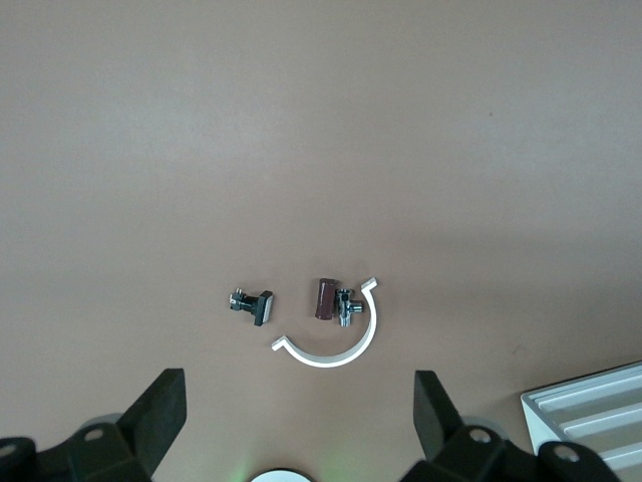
**Quick sanity check: point (275, 451) more than 30 cm out from the camera?**
Yes

**Can you tell how far point (400, 153) is from the camera (centimetres)? Leave out the unit.**
59.2

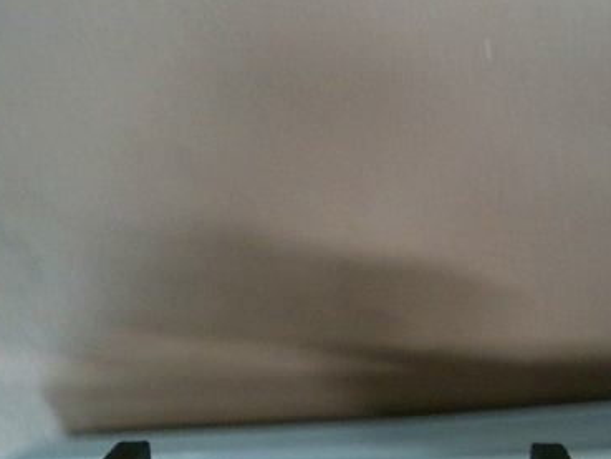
**Quick sanity check: point (176, 149) more than 30 cm out from the camera?**
No

**Can you tell how far point (378, 360) is from the camera (centimetres)? Leave out the unit.**
19.9

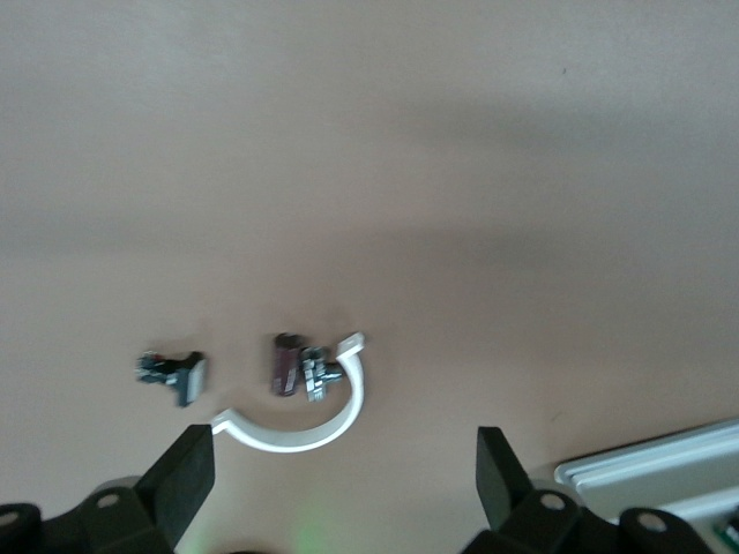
**Quick sanity check: point (23, 37) more than 80 cm out from the camera?**
No

**Can you tell how far point (604, 60) is from the camera (centimetres)? Leave out the unit.**
37.3

